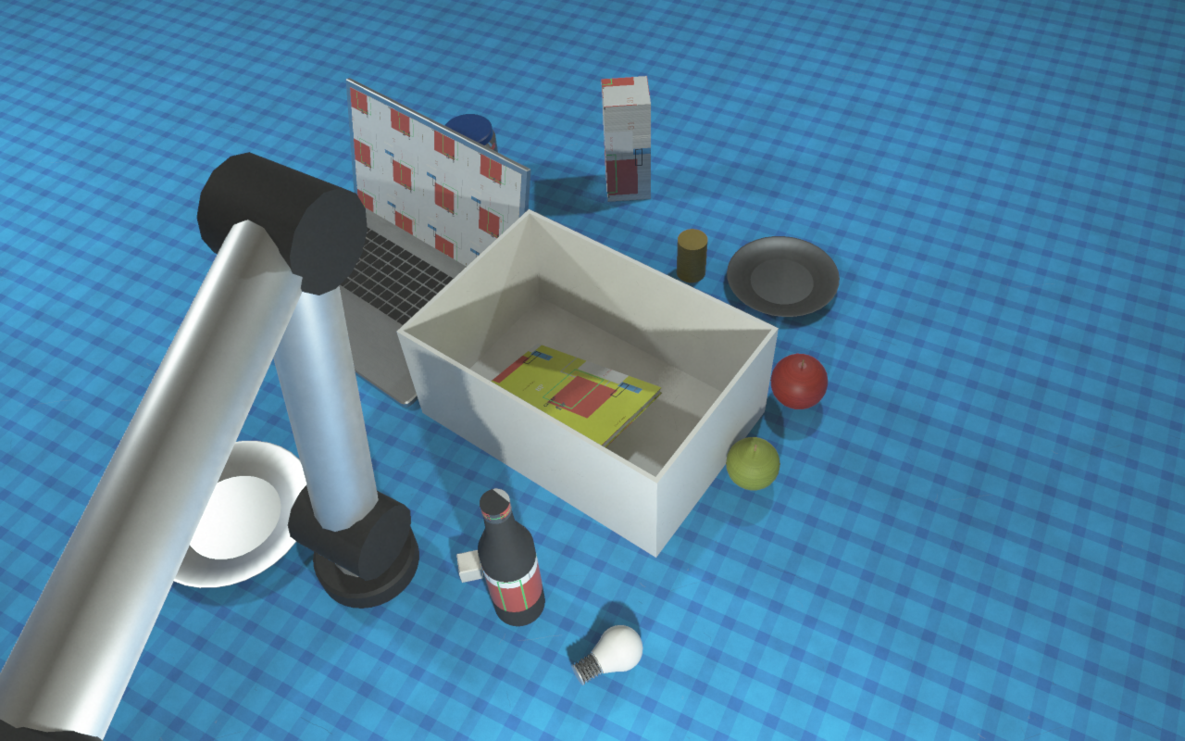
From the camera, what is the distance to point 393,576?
1102 millimetres

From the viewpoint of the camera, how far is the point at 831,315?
1.363m

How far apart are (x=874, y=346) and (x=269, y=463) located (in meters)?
0.832

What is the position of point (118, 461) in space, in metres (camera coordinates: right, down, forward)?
(-0.321, 0.062, 0.644)

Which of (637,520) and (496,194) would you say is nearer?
(637,520)

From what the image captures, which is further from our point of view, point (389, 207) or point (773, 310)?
point (389, 207)

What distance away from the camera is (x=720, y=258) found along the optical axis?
1.442m

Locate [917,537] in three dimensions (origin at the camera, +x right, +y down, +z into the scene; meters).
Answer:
(0.391, 0.201, 1.140)

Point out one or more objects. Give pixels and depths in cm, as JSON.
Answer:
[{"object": "plate", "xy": [783, 276], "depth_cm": 140.8}, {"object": "bottle", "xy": [509, 562], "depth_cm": 98.0}]

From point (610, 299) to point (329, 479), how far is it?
486mm

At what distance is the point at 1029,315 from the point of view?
1.345m

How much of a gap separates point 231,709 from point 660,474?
541mm

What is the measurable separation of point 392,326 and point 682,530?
20.48 inches

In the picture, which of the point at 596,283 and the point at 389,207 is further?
the point at 389,207

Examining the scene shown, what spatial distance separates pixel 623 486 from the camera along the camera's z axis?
41.82 inches

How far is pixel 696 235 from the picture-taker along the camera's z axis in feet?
4.522

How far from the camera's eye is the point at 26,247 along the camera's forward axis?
1.530m

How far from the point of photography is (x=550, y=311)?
54.65 inches
